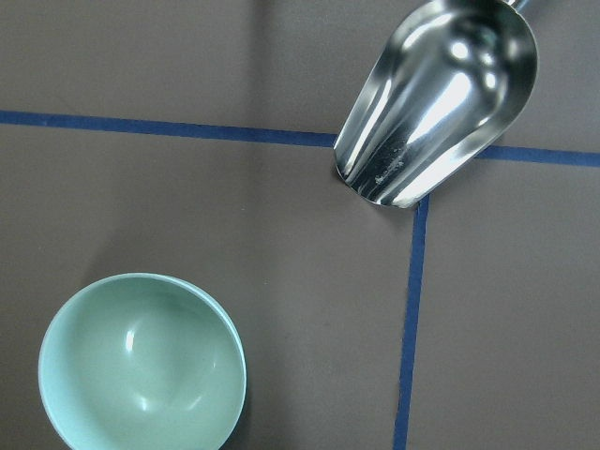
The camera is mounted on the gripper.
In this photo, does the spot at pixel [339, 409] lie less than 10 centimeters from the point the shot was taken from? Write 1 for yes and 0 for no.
0
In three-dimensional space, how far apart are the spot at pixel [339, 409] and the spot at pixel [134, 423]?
15.6 centimeters
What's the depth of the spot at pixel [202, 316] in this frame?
32.8 centimeters
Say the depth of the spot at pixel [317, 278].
32.9 centimeters
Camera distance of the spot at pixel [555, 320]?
32.4 centimeters
